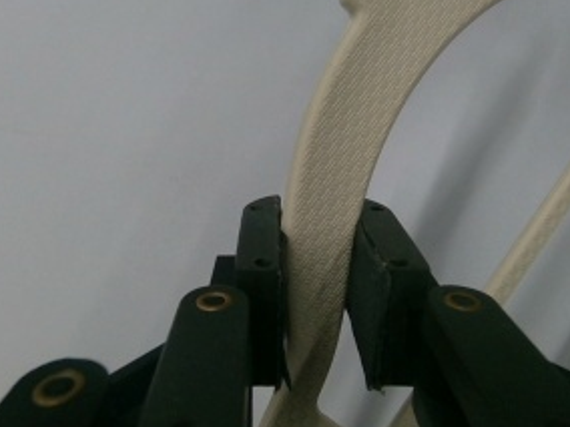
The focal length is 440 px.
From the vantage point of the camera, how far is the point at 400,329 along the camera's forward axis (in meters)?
0.075

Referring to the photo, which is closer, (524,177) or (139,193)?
(524,177)

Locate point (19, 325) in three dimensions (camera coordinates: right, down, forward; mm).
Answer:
(-122, 51, 194)

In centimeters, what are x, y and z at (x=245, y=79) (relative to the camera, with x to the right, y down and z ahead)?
(-1.9, -6.4, 20.6)

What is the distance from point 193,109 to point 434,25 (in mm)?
150

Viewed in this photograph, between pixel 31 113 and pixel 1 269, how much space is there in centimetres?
9.1

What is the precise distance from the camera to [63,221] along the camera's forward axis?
0.207 m

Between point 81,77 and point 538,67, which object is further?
point 81,77

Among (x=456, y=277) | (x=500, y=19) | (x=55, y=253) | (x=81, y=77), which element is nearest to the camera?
(x=456, y=277)

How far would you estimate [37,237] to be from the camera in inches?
8.20

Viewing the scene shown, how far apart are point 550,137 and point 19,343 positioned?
9.20 inches

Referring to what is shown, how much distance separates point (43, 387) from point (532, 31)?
19.8 cm

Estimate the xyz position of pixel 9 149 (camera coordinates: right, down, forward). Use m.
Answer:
(-0.154, -0.036, 0.236)

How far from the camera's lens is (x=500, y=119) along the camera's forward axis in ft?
0.542

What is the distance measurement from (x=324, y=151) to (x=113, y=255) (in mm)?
144

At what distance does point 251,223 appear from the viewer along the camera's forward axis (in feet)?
0.300

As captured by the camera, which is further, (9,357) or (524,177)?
(9,357)

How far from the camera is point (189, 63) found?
0.720 ft

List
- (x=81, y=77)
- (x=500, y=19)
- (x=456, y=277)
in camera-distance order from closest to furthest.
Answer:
(x=456, y=277), (x=500, y=19), (x=81, y=77)

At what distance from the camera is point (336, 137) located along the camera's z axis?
0.261 ft

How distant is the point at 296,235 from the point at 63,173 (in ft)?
0.581

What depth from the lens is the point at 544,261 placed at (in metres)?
0.145

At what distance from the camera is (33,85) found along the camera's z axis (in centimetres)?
24.8
